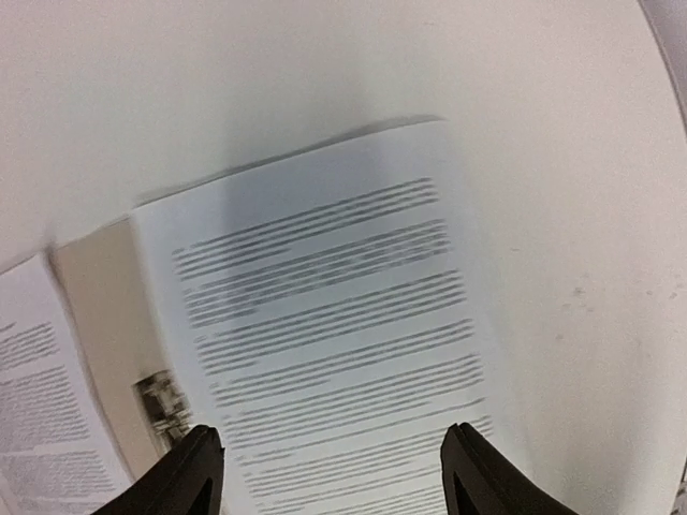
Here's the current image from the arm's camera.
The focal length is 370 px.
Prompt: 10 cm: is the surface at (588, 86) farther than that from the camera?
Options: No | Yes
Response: Yes

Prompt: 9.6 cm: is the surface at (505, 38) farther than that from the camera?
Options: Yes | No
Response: Yes

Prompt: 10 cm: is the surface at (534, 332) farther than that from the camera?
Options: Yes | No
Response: Yes

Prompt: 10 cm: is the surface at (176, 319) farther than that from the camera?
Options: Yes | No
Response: Yes

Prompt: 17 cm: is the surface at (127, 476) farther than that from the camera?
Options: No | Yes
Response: Yes

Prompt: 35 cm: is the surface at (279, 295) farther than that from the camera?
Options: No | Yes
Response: No

